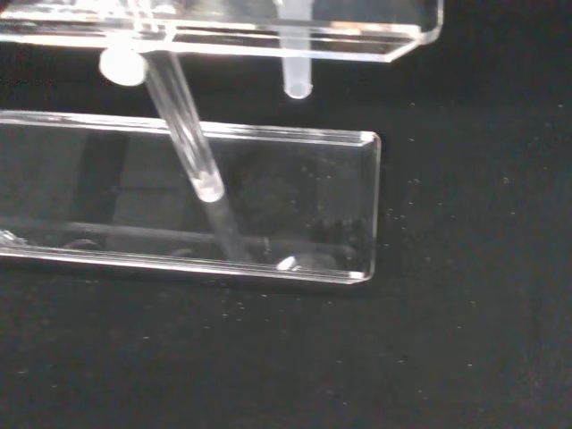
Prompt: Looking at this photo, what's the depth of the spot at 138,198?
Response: 33.1 cm.

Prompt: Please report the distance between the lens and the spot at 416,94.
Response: It's about 35.6 cm away.

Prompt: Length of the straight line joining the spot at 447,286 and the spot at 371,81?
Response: Roughly 14.5 cm in a straight line.

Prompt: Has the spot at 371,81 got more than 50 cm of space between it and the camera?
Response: No

